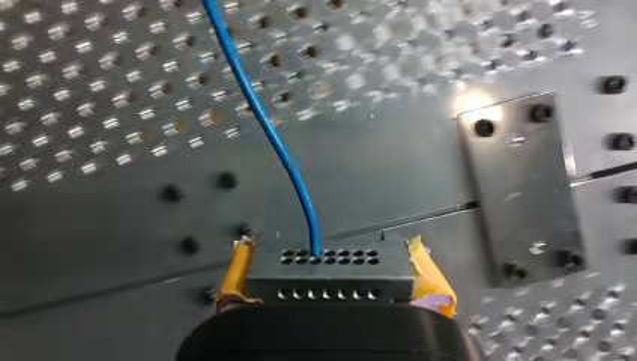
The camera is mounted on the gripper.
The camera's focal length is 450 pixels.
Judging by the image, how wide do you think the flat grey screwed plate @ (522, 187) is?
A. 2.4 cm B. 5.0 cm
B.
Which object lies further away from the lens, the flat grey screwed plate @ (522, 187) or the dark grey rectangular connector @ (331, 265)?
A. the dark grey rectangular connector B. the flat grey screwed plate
B.
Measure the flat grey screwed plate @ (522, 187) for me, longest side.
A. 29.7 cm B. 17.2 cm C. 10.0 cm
C.
